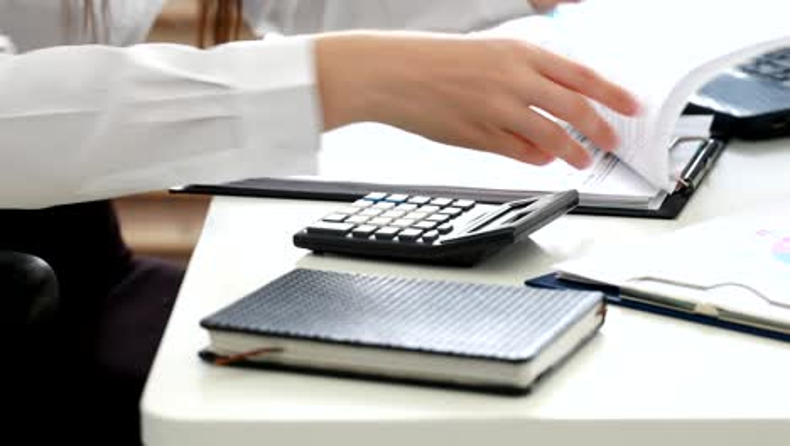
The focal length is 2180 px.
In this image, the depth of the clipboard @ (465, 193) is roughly 1.322 meters.
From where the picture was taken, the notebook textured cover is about 1.039 meters away.
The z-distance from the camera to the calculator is 1.214 meters.
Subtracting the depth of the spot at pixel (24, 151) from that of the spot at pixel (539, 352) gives -0.185 meters.
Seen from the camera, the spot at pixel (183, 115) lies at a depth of 1.190 meters.
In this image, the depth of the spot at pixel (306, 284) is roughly 1.105 meters.
